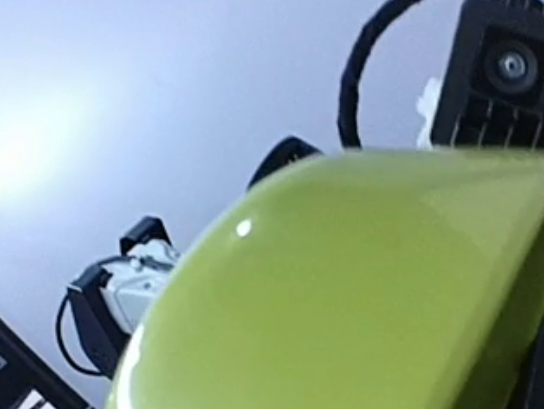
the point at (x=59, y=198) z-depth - 768 millimetres
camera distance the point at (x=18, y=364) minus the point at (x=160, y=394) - 727 millimetres
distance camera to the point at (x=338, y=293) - 66 millimetres
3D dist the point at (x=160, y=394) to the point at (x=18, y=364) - 838 millimetres
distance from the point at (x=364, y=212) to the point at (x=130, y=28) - 719 millimetres
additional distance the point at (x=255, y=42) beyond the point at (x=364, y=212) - 637 millimetres
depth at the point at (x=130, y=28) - 726 millimetres
